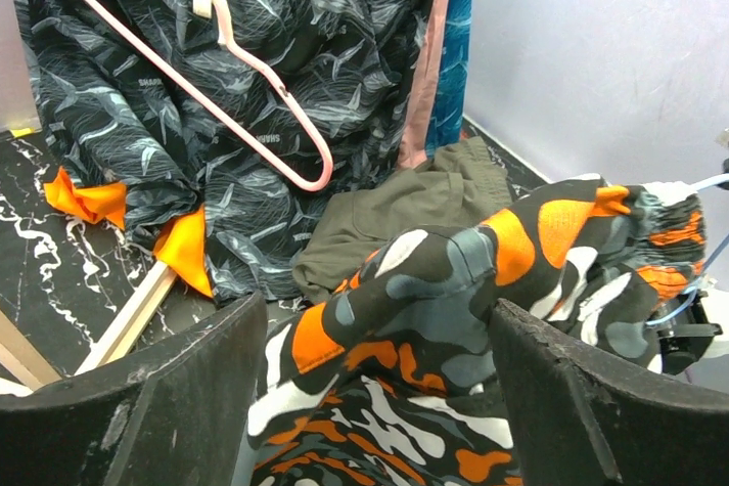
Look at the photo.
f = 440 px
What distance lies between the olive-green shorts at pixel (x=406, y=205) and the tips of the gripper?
The gap is 41.7 cm.

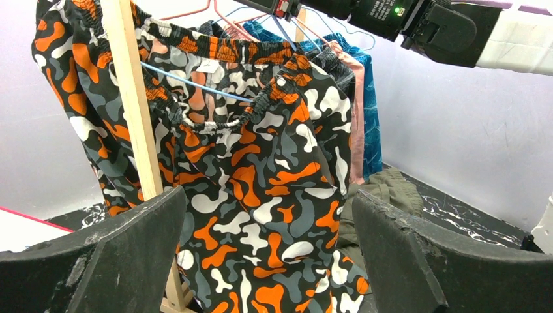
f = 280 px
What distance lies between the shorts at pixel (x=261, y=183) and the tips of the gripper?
The gap is 21.5 cm.

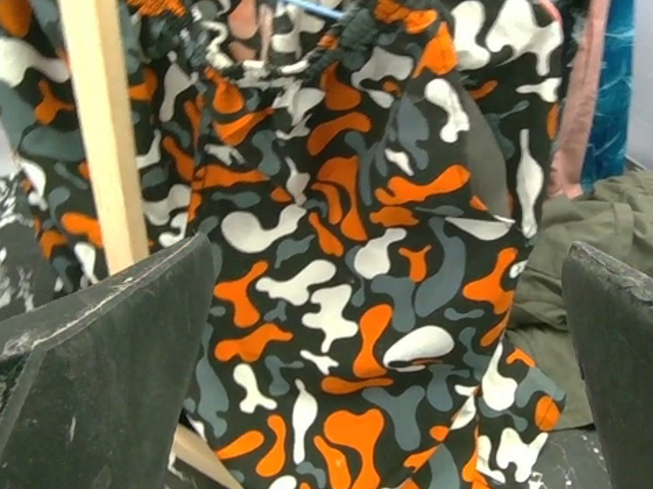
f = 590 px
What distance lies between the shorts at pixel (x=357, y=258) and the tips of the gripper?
The gap is 26.3 cm.

